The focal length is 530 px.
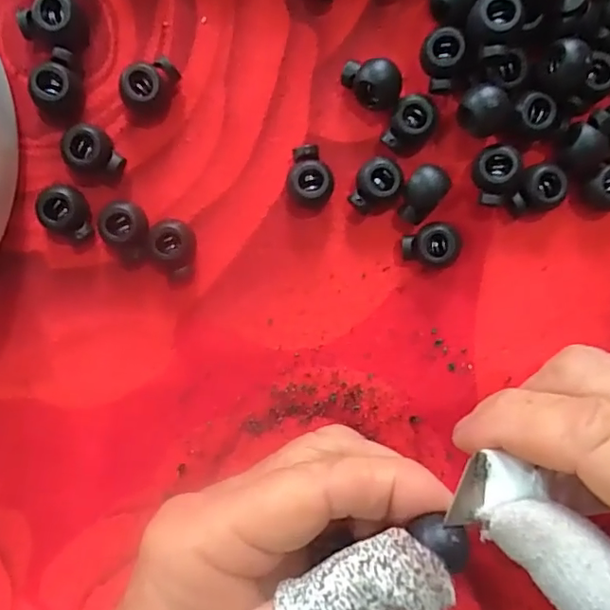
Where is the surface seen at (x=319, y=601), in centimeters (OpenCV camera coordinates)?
(0.4, 7.5, 13.4)

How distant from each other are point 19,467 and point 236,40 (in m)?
0.166

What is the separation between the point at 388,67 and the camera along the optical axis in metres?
0.171

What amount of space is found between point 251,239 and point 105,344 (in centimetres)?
6.2

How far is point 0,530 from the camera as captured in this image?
0.628 ft

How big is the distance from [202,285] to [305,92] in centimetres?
7.5

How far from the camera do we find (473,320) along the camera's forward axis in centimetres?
18.9

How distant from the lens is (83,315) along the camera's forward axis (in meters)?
0.184

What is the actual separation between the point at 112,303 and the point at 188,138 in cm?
6.2

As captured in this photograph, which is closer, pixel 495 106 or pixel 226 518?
pixel 226 518

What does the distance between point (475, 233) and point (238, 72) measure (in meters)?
0.097

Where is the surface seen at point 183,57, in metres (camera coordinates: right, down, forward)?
(-0.040, -0.082, 0.177)

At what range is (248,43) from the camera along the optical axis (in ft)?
0.584

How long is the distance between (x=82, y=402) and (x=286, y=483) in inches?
3.41

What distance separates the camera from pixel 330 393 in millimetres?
192

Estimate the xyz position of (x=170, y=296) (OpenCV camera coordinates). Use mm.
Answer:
(-47, -3, 186)

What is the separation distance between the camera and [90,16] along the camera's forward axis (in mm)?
174

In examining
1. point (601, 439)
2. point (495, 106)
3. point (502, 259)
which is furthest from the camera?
point (502, 259)

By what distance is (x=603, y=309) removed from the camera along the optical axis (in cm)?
18.5

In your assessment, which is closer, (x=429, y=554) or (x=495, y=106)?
(x=429, y=554)

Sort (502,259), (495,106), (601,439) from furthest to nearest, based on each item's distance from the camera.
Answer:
(502,259), (495,106), (601,439)

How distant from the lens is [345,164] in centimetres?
18.4

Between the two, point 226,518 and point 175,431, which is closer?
point 226,518
